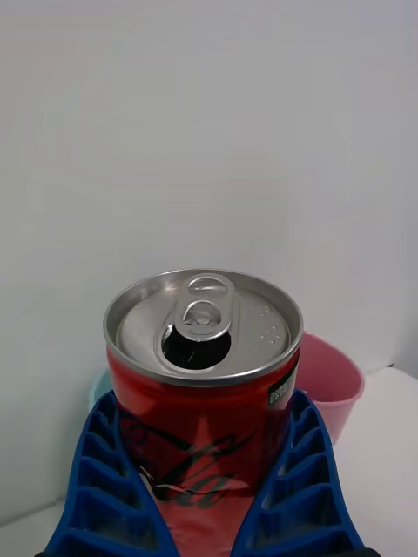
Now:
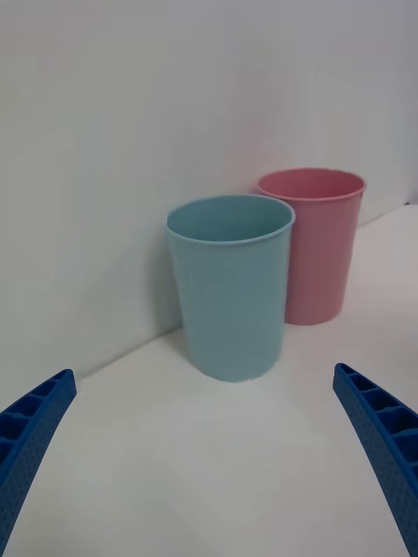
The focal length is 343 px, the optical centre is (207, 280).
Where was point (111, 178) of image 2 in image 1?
[42, 311]
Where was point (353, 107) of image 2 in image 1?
[358, 271]
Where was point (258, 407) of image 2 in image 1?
out of view
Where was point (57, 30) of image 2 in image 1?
[20, 129]
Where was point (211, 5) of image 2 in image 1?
[230, 145]
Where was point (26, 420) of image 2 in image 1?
on the gripper
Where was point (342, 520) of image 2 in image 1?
out of view
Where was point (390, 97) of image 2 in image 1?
[396, 267]
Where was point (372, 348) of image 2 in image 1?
out of view
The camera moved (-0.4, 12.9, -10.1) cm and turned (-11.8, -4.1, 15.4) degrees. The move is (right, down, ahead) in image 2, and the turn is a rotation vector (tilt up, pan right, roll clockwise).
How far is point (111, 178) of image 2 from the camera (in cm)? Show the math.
Same point in image 1: (42, 311)
Lens distortion: small
With the camera's turn undone = (42, 311) rotated by (11.8, 4.1, -15.4) degrees = (77, 279)
Disparity in y = 279 − 178 = 101 px
Pixels from centre = 279 − 280 = -1 px
Depth = (focal length × move down − pixels from centre × move ahead) / disparity = (343 × 12.9 − (-1) × (-10.1)) / 101 = (4424.7 − 10.1) / 101 = 4414.6 / 101 = 43.7 cm
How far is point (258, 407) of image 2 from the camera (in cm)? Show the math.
Same point in image 1: out of view, so can't triangulate
Depth ≈ 44.1 cm
